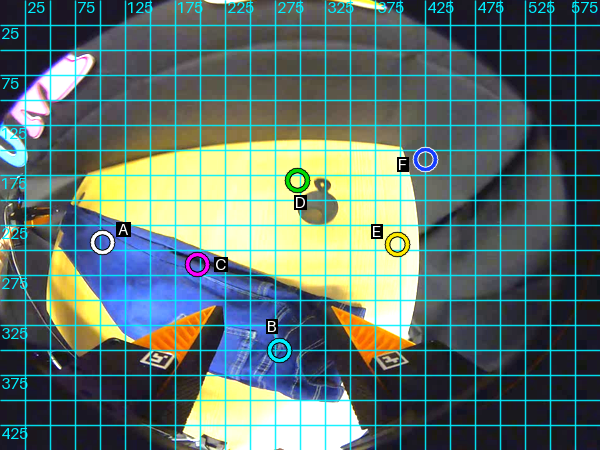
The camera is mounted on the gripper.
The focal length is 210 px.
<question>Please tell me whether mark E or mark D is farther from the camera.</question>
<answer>Mark D, by depth.</answer>
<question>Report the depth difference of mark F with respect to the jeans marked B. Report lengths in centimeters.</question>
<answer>Approximately 13.5 centimetres.</answer>
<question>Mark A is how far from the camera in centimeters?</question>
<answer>About 29.1 centimetres.</answer>
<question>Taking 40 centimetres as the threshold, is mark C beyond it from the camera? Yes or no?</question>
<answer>no</answer>
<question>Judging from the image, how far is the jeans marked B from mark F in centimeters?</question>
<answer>42.8 centimetres</answer>
